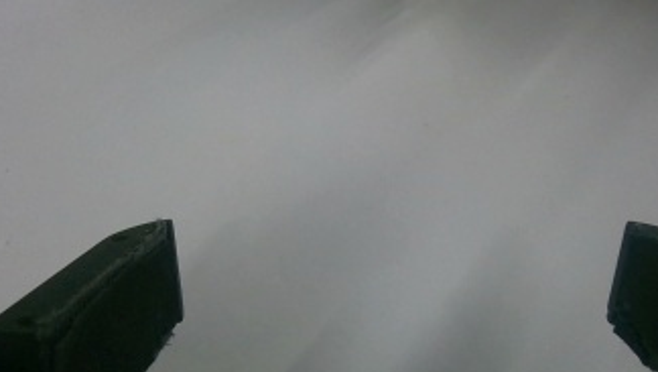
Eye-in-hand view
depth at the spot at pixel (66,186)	17.9 centimeters
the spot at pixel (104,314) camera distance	6.6 centimeters
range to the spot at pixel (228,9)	25.1 centimeters
